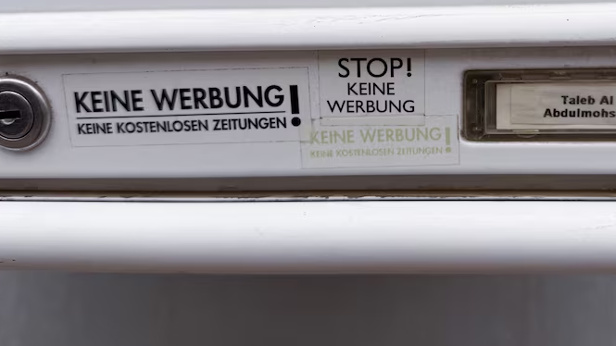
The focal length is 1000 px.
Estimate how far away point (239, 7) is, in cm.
28.2
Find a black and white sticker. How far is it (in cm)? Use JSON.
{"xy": [188, 106], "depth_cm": 28.9}
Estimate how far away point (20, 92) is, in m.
0.285
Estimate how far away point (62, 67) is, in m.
0.287
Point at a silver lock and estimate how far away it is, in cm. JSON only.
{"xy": [14, 113], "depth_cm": 28.6}
